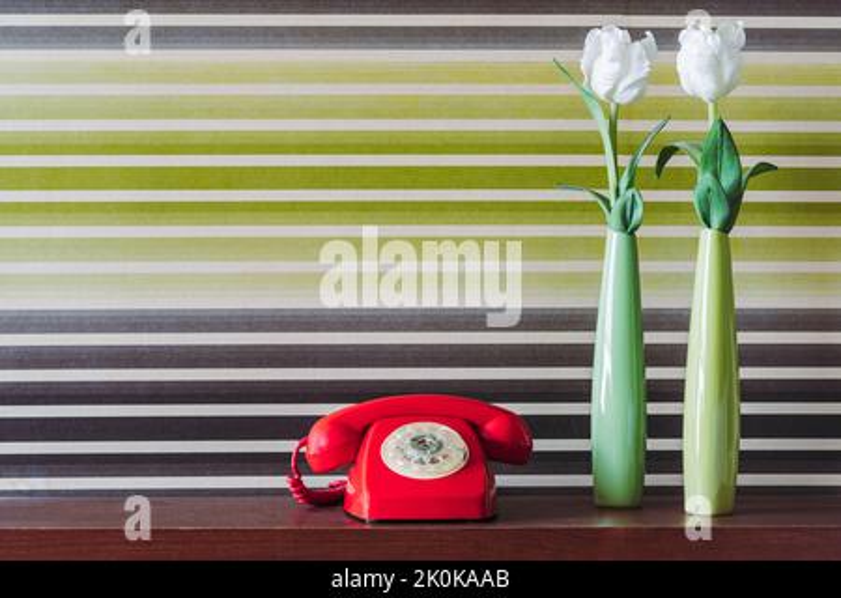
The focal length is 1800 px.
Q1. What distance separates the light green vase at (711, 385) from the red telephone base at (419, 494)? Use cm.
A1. Approx. 33.6 centimetres.

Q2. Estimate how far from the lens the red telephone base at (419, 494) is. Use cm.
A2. Approx. 184.1 centimetres.

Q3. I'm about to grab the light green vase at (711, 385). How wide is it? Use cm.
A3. Approx. 5.2 centimetres.

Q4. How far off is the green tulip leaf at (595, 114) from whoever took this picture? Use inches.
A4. Approx. 78.9 inches.

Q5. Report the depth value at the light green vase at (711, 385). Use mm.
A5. Approx. 1912 millimetres.

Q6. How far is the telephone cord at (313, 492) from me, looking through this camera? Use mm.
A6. Approx. 1958 millimetres.

